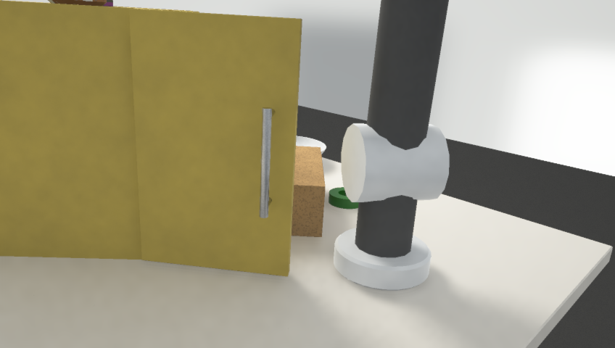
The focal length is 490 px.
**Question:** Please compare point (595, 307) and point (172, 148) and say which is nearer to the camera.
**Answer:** point (172, 148)

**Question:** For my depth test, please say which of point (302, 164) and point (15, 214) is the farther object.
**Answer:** point (302, 164)

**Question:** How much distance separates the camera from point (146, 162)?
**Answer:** about 62.8 cm

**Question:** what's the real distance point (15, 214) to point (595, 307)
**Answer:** about 244.0 cm

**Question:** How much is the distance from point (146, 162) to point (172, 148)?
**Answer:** about 4.1 cm

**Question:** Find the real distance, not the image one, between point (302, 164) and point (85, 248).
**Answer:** about 36.7 cm

